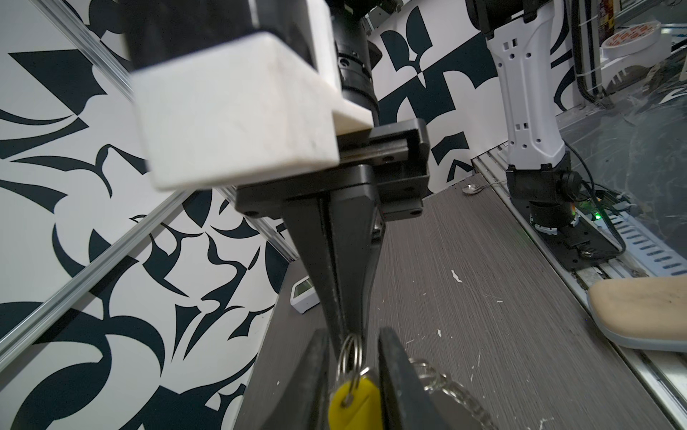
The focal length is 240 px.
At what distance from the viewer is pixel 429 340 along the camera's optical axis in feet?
1.409

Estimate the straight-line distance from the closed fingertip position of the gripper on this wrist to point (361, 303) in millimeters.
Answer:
19

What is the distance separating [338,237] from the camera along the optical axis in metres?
0.111

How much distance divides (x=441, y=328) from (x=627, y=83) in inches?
28.26

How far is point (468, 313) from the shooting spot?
425 mm

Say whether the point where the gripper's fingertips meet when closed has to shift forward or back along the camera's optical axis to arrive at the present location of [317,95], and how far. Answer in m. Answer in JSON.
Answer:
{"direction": "back", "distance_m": 0.041}

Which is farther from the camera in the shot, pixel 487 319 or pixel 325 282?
pixel 487 319

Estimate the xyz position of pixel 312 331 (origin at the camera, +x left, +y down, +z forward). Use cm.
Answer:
(10.0, 29.6, 60.4)

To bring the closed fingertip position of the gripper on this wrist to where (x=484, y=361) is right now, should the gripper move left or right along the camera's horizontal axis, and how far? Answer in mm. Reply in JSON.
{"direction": "right", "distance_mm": 200}

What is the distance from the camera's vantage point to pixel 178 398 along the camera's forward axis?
0.508m

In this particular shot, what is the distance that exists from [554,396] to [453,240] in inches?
11.58

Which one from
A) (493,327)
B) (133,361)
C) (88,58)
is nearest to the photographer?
(493,327)

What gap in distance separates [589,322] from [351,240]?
1.358 ft

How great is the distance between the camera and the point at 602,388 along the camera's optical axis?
11.11 inches

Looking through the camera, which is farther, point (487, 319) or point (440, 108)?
point (440, 108)

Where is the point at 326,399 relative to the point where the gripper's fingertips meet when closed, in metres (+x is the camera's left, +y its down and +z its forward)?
(0.009, 0.015, -0.007)

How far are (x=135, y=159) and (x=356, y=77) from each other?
29.07 inches

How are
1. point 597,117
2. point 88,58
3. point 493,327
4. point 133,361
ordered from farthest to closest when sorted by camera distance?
point 88,58
point 597,117
point 133,361
point 493,327

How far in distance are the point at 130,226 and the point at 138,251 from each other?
57 millimetres

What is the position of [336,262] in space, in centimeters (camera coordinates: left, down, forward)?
(0.7, 2.5, 11.2)

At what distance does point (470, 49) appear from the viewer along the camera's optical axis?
0.585 m

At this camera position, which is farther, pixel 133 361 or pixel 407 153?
pixel 133 361

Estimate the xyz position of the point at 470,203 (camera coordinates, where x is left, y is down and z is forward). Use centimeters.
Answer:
(-29.8, -0.5, 60.6)

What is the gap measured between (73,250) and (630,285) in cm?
89.2

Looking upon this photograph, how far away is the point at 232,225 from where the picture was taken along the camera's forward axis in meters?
0.805

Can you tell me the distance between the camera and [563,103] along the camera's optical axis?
2.077 ft

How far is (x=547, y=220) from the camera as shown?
41.7 centimetres
